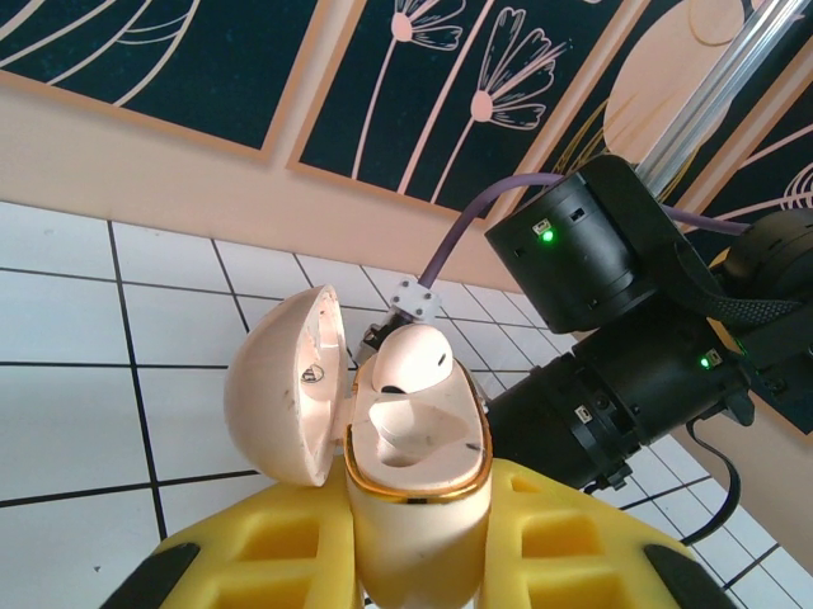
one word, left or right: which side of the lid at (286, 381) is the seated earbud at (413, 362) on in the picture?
Right.
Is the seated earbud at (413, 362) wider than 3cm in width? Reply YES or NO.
NO.
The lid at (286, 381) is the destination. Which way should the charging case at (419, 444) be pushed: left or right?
Left.
